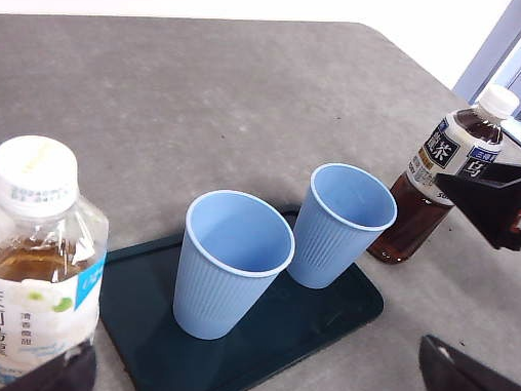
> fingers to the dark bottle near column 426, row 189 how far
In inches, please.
15.5 inches
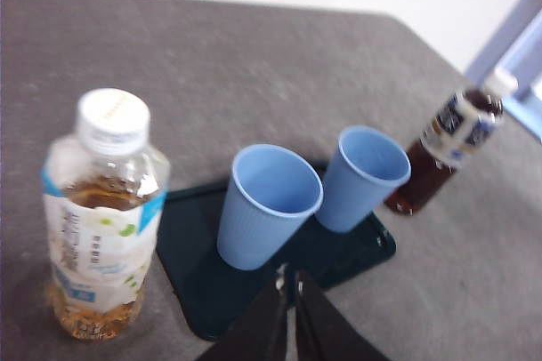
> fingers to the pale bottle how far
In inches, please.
5.1 inches
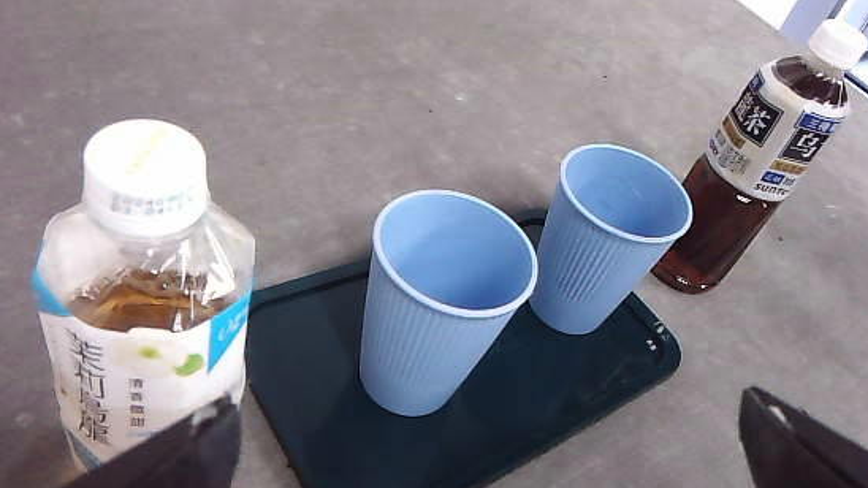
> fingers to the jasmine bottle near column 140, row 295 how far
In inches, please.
5.2 inches
